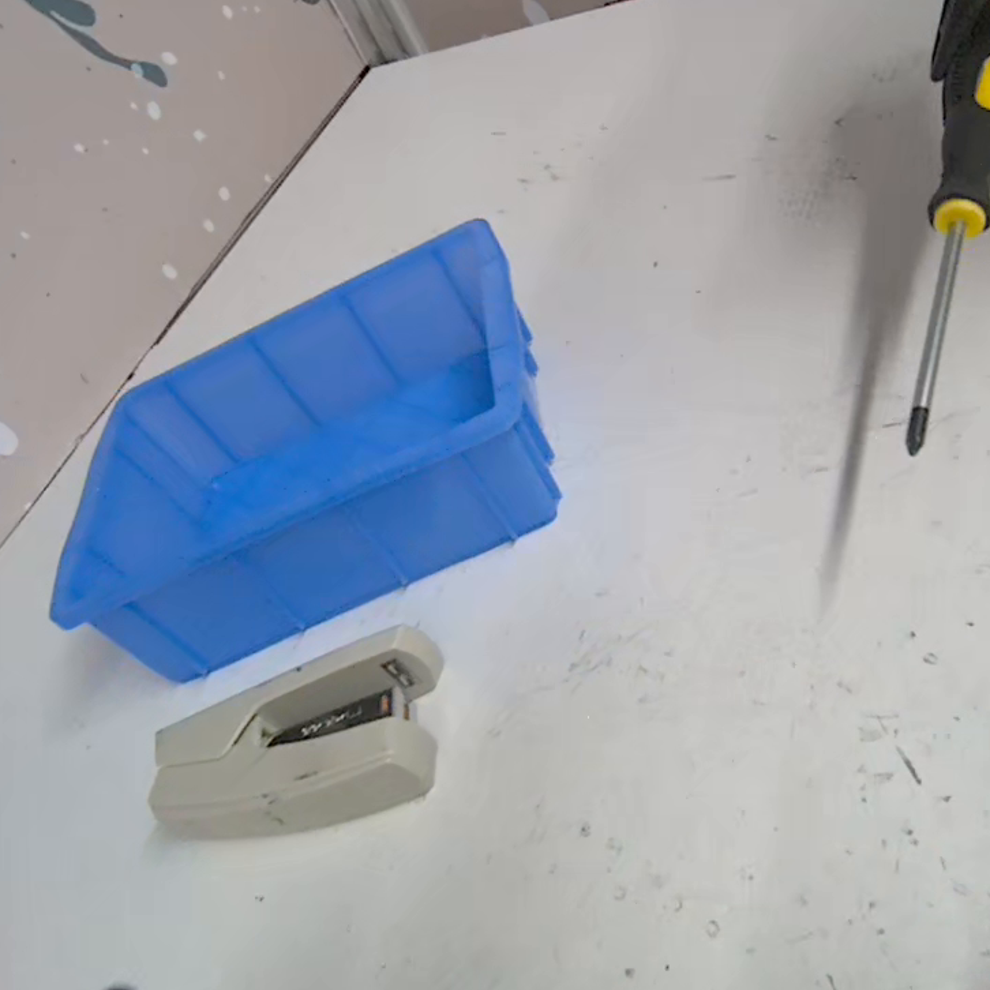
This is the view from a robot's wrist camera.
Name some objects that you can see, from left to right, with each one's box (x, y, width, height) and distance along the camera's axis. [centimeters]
- blue plastic bin: [52, 221, 507, 459], 43.3 cm
- beige stapler: [150, 626, 292, 211], 29.5 cm

